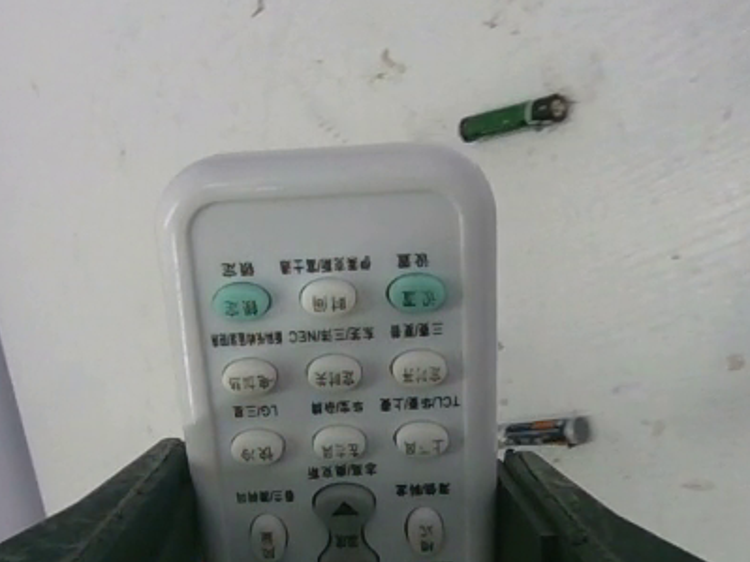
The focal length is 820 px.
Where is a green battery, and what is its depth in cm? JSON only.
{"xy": [544, 111], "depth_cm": 28.7}
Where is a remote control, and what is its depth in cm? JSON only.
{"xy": [328, 243], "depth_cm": 11.4}
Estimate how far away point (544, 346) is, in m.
0.312
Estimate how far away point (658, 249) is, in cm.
27.3
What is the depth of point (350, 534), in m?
0.129
